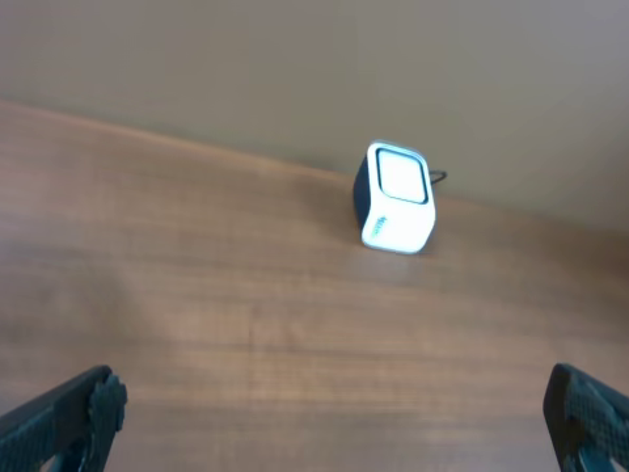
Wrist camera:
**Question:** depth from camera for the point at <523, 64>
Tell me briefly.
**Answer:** Approximately 0.585 m.

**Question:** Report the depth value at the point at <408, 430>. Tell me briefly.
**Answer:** Its depth is about 0.352 m.

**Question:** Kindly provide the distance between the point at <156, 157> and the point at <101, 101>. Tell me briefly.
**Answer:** Roughly 0.111 m.

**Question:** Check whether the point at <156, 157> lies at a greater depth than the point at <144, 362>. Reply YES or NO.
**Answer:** YES

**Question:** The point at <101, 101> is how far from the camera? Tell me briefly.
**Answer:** Its depth is about 0.557 m.

